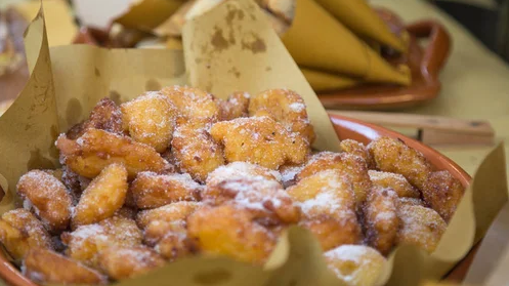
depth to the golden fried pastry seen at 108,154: 0.634 meters
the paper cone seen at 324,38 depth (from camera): 0.894 meters
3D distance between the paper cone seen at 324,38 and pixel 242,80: 0.140 meters
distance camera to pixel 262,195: 0.571 meters
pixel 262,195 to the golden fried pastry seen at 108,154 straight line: 0.122 meters
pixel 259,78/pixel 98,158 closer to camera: Pixel 98,158
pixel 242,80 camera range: 0.788 meters
